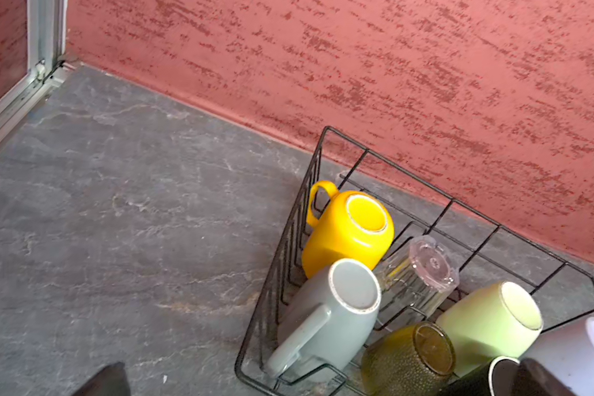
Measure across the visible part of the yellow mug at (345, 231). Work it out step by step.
Real size ≈ 8.9 cm
Edge pixels: (313, 228), (393, 237)
Size in pixels = sqrt((393 - 313)^2 + (237 - 228)^2) = 81 px
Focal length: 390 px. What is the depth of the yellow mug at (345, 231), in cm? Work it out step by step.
Distance = focal length * real size / size in pixels = 390 * 8.9 / 81 = 42.9 cm
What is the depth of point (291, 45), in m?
0.571
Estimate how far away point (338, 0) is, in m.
0.529
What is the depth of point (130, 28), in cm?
56.4
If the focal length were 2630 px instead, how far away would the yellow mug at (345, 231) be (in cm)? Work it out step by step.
Distance = focal length * real size / size in pixels = 2630 * 8.9 / 81 = 289.0 cm
